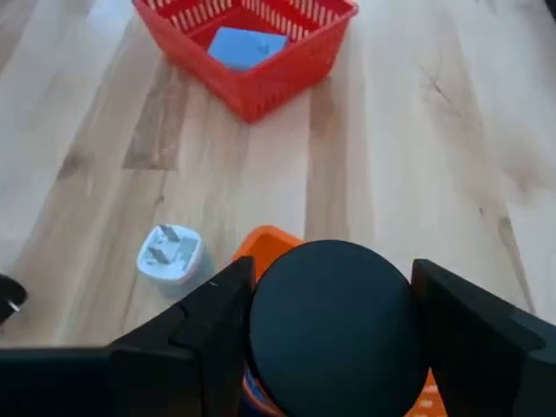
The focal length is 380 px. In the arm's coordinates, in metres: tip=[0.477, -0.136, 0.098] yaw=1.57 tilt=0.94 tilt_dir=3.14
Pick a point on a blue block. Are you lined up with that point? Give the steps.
Blue block: pixel (246, 48)
Spot straight below the gripper: (334, 275)
Offset right in the image ≈ -0.050 m
Offset up in the image ≈ 0.214 m
Image right, in the arm's axes = (cos(yaw), sin(yaw)) = (cos(1.57), sin(1.57)) = (0.001, 1.000)
Image up, in the arm's axes = (-sin(yaw), cos(yaw)) = (-1.000, 0.001)
Move = offset right × image right + offset up × image up = -0.050 × (0.001, 1.000) + 0.214 × (-1.000, 0.001) = (-0.214, -0.050) m
New position = tip + move = (0.477, -0.136) + (-0.214, -0.050) = (0.263, -0.186) m
Distance to move = √((-0.214)² + (-0.050)²) = 0.220 m
Lined up (within 0.02 m)? 0.220 ≥ 0.02, so no
